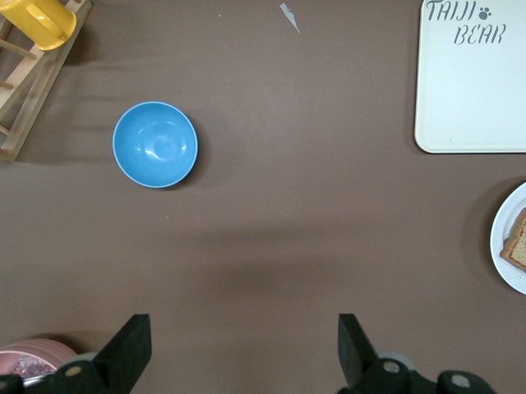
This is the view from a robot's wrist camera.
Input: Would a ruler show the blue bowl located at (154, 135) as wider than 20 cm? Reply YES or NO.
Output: NO
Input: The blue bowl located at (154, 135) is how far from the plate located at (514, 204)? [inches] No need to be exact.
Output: My estimate is 24 in.
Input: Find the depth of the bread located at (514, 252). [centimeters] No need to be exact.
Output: About 53 cm from the camera.
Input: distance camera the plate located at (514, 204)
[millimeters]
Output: Roughly 534 mm from the viewpoint.
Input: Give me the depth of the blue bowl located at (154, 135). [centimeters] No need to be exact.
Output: Around 53 cm.
